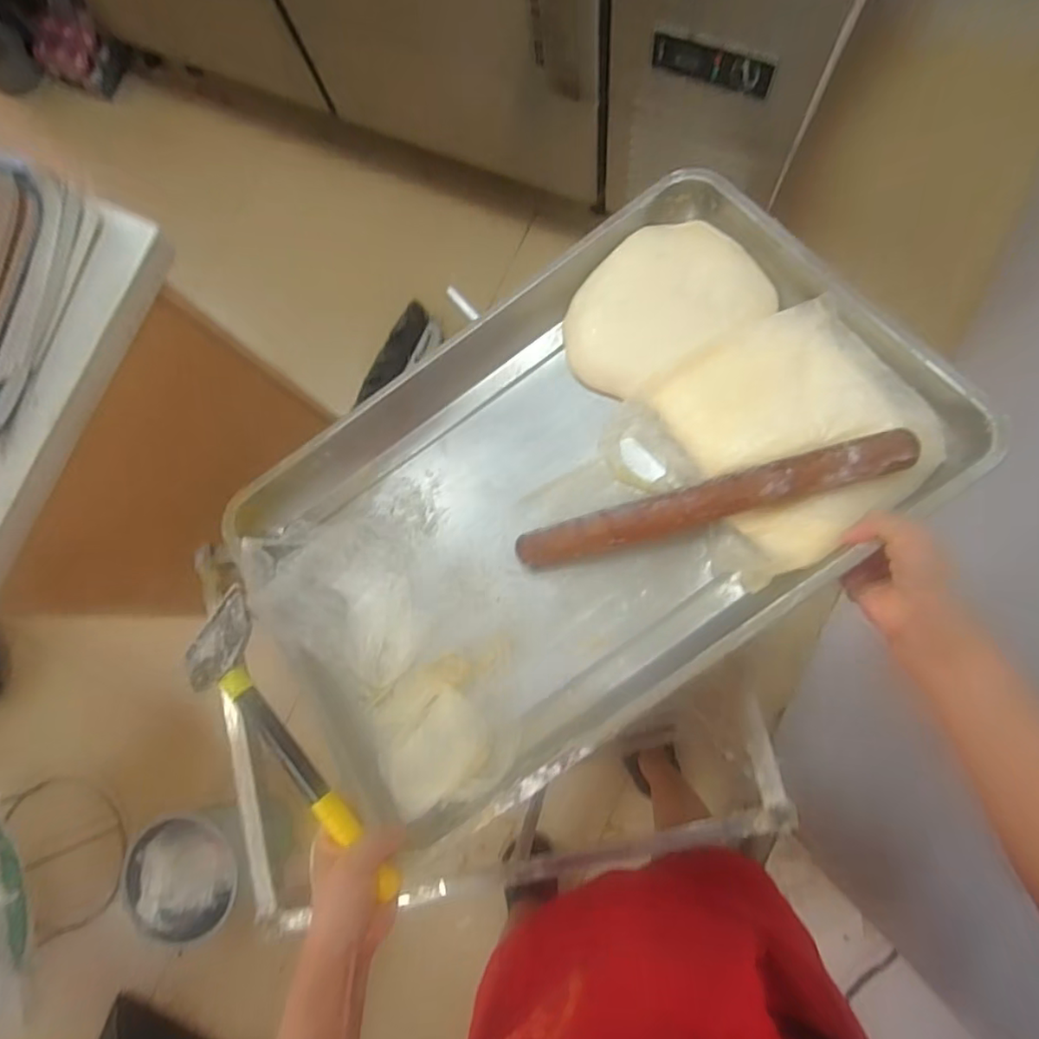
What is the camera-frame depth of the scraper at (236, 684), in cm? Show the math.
Edges: (220, 599), (386, 902)
Actual size across the view ≈ 28.4 cm
Size in pixels = √((386 − 220)² + (902 − 599)²) = 345 px
Focal length ≈ 590 px
Depth = focal length × actual size / size in pixels = 590 × 28.4 / 345 = 48.6 cm
